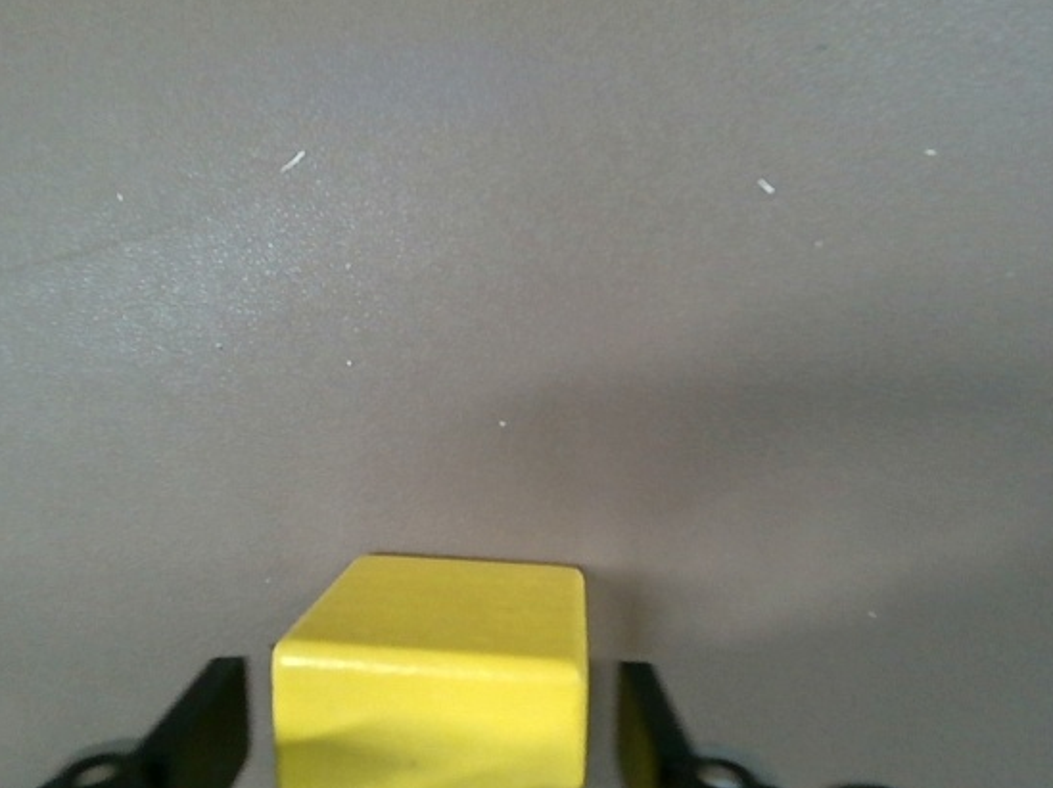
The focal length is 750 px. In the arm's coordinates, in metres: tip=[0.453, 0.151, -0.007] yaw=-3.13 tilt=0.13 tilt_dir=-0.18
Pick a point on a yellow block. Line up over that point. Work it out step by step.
Yellow block: at (430, 681)
Going straight down, the gripper lands at: (439, 691)
Error right in the image ≈ 0.009 m
Error up in the image ≈ 0.026 m
Image right, in the arm's axes = (cos(yaw), sin(yaw)) = (cos(-3.13), sin(-3.13)) = (-1.000, -0.012)
Image up, in the arm's axes = (-sin(yaw), cos(yaw)) = (0.012, -1.000)
Move = error right · image right + error up · image up = 0.009 · (-1.000, -0.012) + 0.026 · (0.012, -1.000) = (-0.009, -0.026) m
Target = tip + move = (0.453, 0.151) + (-0.009, -0.026) = (0.444, 0.125) m
Length of the move = √((-0.009)² + (-0.026)²) = 0.028 m
Already lined up (within 0.02 m)? 0.028 ≥ 0.02, so no
